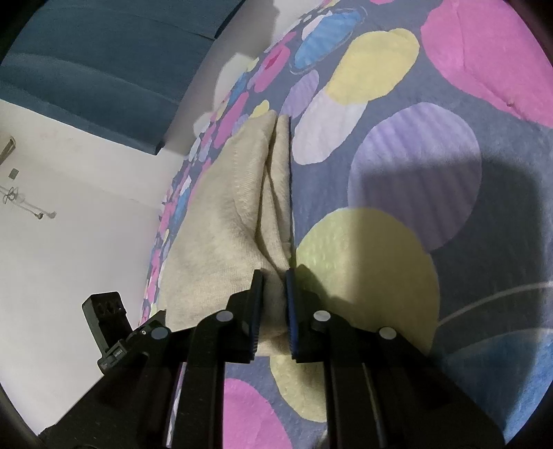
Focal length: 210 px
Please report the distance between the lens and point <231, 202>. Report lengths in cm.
Around 17.6 cm.
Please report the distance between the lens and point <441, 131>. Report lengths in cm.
Around 6.9 cm.
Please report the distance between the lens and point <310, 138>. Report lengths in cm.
Around 16.4 cm.
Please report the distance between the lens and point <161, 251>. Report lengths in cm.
Around 70.6 cm.
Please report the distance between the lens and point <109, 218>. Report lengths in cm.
Around 104.9 cm.
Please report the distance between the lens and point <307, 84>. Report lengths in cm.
Around 20.7 cm.
